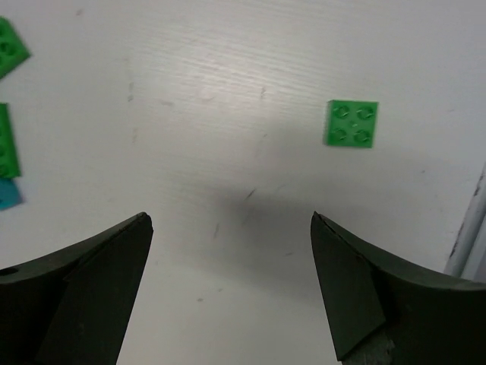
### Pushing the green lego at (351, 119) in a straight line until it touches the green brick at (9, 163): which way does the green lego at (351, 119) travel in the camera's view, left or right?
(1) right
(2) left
(2)

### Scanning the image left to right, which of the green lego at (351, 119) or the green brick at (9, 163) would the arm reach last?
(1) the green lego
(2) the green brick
(1)

